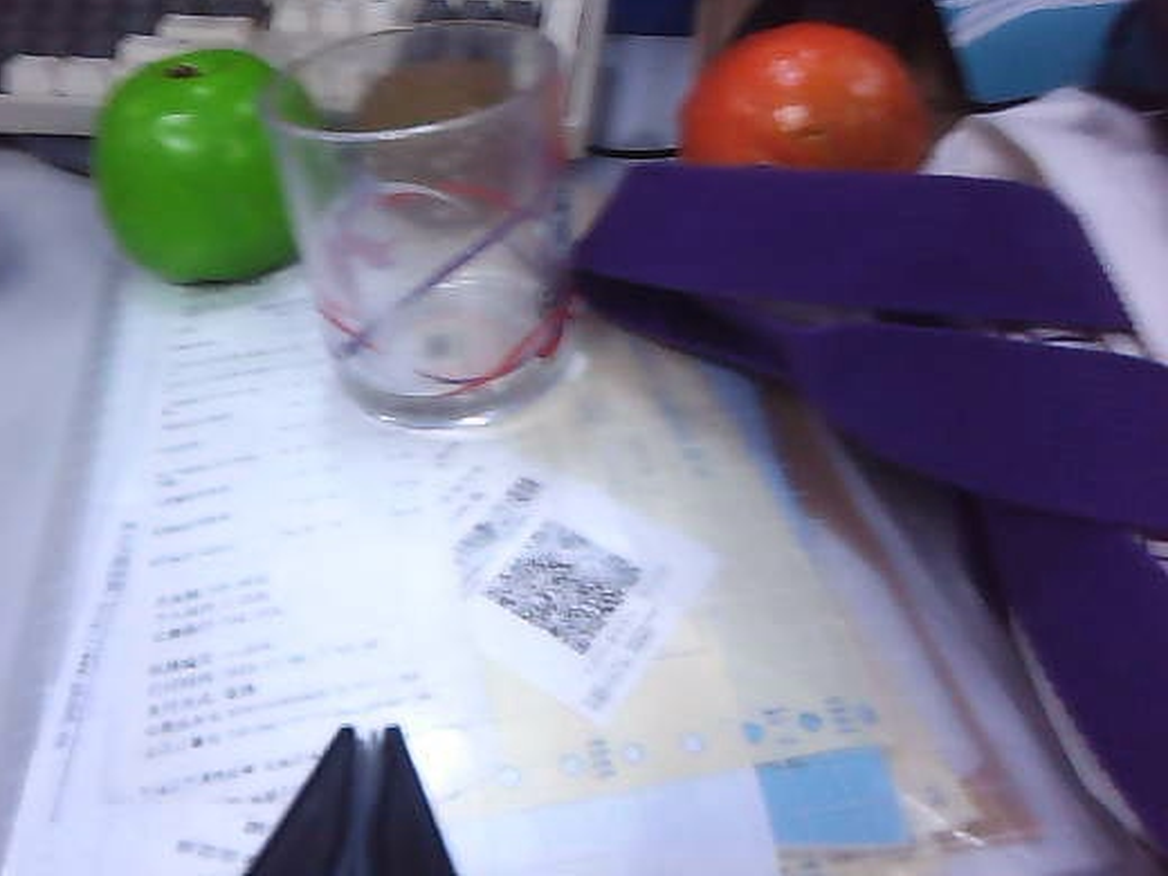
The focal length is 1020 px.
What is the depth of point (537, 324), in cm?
27.3
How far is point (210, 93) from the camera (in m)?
0.329
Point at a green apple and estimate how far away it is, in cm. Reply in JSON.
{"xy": [183, 162], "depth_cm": 32.3}
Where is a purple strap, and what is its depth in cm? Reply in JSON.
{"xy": [697, 259], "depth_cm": 26.0}
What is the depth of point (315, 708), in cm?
22.2
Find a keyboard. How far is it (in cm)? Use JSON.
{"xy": [7, 34], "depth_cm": 45.2}
